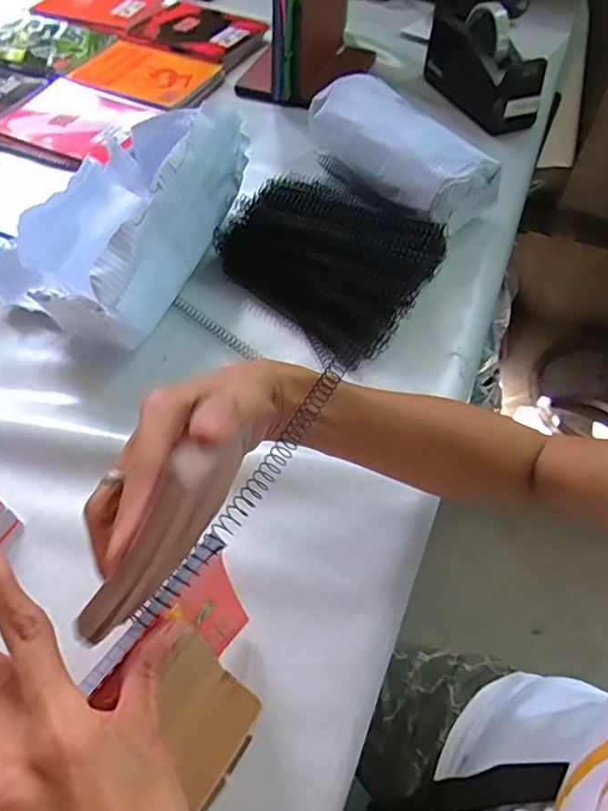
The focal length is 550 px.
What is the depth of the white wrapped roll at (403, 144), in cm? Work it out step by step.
Endpoints: (319, 93), (489, 207)
Actual span ≈ 25.5 cm
Span in pixels = √((489 - 319)² + (207 - 93)²) = 205 px
Distance from the camera = focal length × actual span / span in pixels = 550 × 25.5 / 205 = 68.4 cm
